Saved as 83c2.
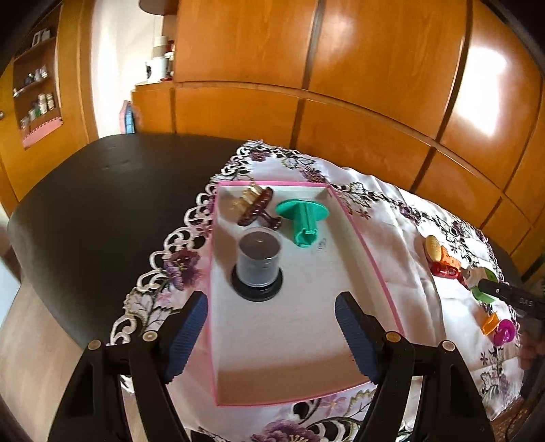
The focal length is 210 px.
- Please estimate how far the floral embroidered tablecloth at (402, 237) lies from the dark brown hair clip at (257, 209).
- 27.5 cm
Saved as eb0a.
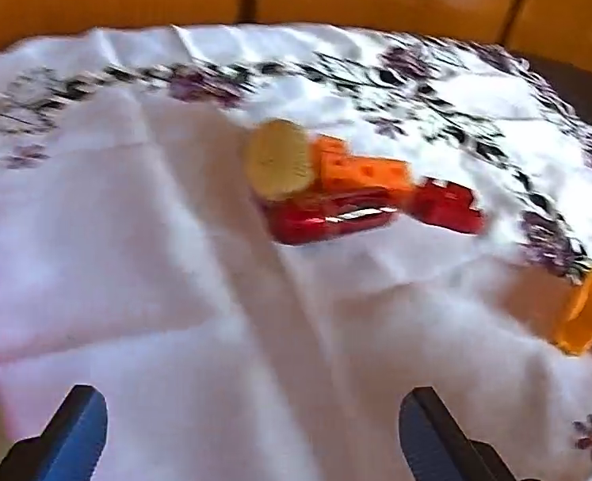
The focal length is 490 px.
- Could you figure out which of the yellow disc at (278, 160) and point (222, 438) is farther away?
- the yellow disc at (278, 160)
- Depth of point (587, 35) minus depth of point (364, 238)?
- 38.8 cm
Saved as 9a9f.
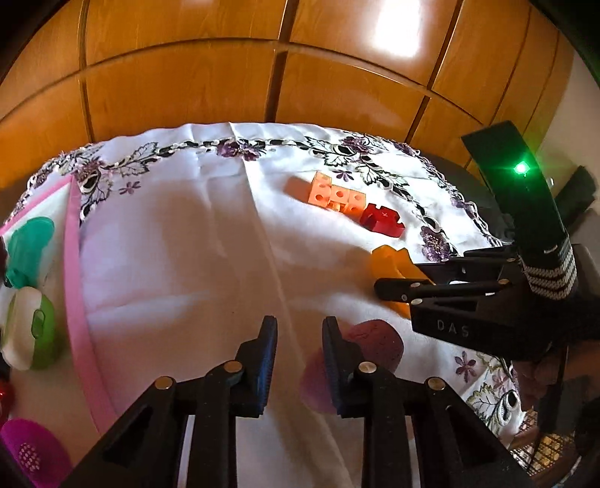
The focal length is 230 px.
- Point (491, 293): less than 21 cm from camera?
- yes
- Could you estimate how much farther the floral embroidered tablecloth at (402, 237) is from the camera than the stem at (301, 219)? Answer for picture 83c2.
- 6.9 cm
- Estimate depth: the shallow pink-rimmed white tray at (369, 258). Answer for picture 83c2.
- 24.1 cm
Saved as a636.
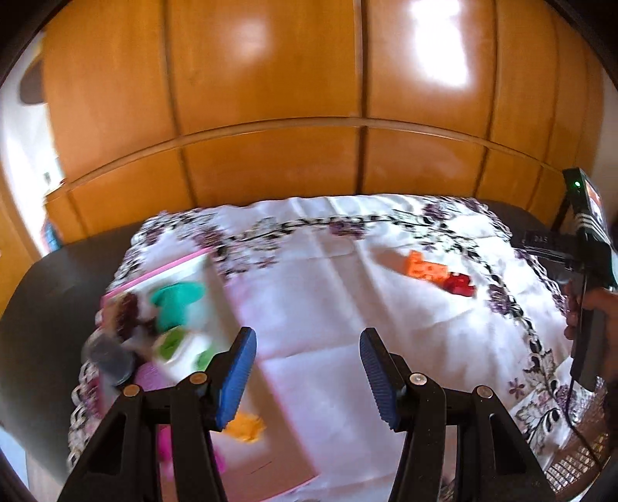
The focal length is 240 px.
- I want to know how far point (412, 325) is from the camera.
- 25.5 cm
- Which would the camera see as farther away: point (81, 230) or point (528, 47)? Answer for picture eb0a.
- point (528, 47)
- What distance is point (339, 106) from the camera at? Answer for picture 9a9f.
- 41.2 cm
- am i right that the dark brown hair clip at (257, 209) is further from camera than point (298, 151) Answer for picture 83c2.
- no
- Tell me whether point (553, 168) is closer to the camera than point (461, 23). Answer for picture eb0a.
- yes
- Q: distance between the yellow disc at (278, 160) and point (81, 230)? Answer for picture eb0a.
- 11.9 cm
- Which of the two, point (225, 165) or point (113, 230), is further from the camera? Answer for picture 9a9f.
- point (225, 165)
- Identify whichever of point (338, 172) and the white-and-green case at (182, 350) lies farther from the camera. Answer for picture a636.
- point (338, 172)
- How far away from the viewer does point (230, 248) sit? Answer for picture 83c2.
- 26.3 cm
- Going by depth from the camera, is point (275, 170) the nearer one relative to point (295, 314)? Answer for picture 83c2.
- no
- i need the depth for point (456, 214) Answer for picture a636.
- 43.8 cm
